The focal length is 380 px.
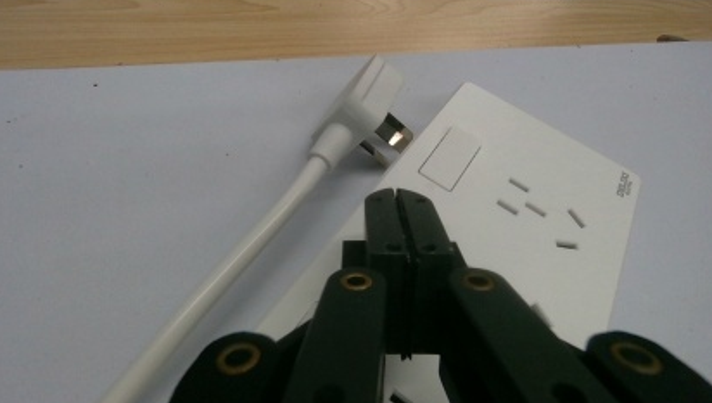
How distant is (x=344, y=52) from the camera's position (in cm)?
24.4

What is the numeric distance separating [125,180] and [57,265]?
3.7 centimetres

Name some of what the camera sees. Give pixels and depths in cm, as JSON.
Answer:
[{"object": "white power strip", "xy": [543, 227], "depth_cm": 13.1}, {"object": "white plug", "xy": [362, 101], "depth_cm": 13.7}]

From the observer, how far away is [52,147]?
0.144 metres

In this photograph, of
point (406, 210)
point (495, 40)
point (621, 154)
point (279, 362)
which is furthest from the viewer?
point (495, 40)

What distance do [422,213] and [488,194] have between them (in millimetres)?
55

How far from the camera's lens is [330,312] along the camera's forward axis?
0.198 ft

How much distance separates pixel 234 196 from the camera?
147mm

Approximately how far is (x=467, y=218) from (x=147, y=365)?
10.4 cm

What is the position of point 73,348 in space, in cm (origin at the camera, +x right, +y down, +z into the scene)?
(-8.3, 4.3, 11.0)

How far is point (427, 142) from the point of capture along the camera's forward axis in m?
0.145

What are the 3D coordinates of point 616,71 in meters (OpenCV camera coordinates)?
(0.170, -0.085, 0.244)

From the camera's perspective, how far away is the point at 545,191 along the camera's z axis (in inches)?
5.55

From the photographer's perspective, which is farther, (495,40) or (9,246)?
(495,40)

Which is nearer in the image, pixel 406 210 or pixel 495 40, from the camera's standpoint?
pixel 406 210

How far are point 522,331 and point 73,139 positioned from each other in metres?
0.172

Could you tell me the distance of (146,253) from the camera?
0.129 meters

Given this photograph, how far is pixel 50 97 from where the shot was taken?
157mm
